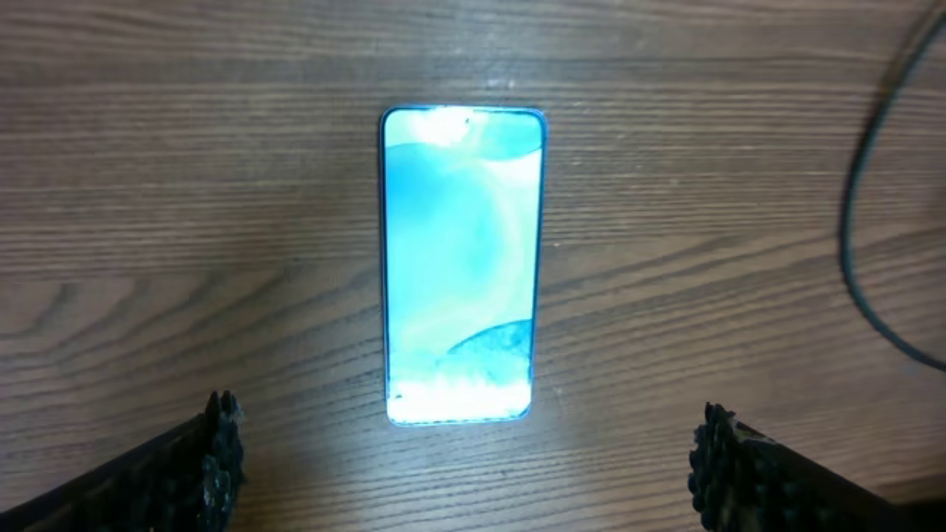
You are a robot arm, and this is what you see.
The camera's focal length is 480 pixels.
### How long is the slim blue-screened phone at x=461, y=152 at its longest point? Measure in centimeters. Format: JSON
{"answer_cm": 15.7}

